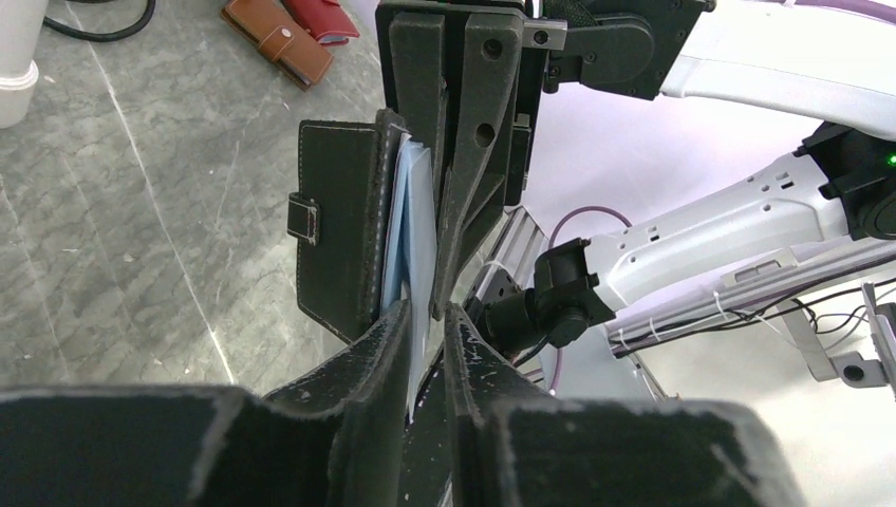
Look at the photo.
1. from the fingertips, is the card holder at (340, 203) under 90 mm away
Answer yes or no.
Yes.
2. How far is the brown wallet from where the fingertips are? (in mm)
426 mm.
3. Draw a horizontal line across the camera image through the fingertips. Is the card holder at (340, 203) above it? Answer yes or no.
Yes.
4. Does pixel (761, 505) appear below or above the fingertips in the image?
Below.
